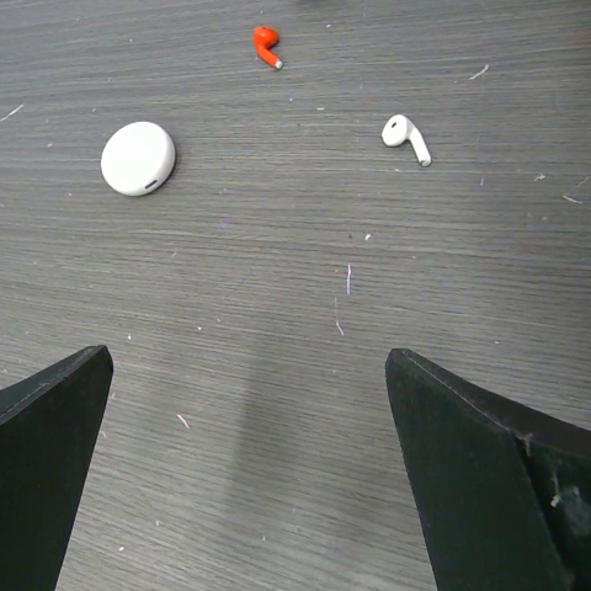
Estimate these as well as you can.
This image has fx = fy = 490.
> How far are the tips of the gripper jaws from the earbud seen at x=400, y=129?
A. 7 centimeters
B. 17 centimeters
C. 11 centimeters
B.
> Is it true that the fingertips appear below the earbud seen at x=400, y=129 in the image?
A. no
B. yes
B.
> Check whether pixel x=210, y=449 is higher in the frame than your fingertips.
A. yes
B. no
B.
